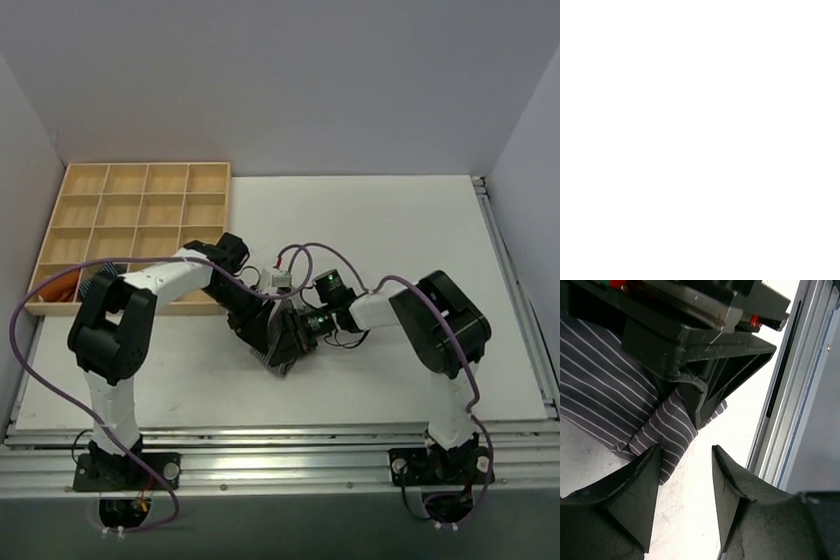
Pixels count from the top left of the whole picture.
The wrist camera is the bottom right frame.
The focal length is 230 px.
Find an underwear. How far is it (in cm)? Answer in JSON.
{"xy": [580, 379], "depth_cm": 14.3}
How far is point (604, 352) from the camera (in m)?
0.145
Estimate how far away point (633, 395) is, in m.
0.164
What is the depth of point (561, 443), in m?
0.148
